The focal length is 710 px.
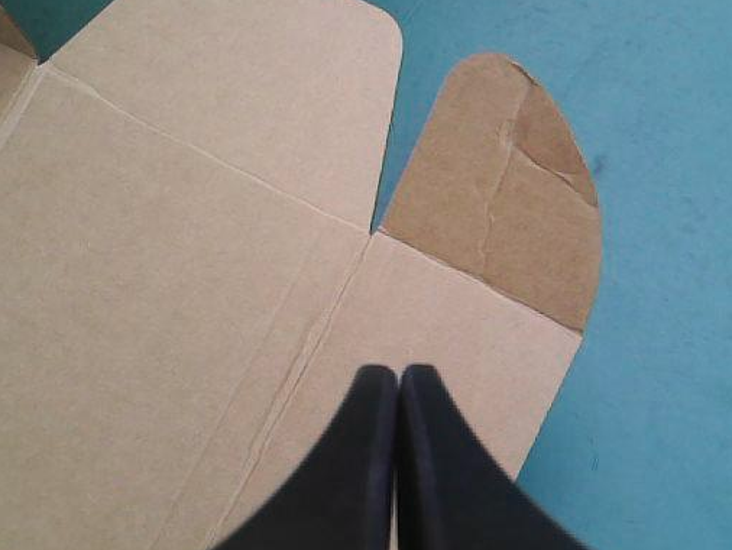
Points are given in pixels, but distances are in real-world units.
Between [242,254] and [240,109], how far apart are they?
0.227ft

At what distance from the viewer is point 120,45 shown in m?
0.35

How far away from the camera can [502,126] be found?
0.31m

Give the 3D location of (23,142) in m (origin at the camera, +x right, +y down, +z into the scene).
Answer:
(-0.162, -0.063, 0.344)

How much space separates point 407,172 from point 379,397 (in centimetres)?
22.2

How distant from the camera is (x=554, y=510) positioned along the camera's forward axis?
0.29 meters

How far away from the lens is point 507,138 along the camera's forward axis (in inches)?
12.23

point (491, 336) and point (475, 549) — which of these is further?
point (491, 336)

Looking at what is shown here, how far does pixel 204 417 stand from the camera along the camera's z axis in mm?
313

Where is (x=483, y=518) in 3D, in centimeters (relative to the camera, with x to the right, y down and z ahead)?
(1.2, 2.5, 7.6)

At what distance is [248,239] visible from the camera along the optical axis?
0.32 m

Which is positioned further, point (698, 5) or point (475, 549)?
point (698, 5)

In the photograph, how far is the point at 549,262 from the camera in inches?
11.83

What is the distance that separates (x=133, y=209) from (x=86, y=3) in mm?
111

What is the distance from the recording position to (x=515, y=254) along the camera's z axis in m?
0.30

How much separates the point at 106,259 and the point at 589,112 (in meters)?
0.23

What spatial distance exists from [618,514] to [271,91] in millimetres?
235

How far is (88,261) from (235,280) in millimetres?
68

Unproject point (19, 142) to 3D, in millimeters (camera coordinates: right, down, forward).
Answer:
(-164, -63, 344)

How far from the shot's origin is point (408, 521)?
99 millimetres
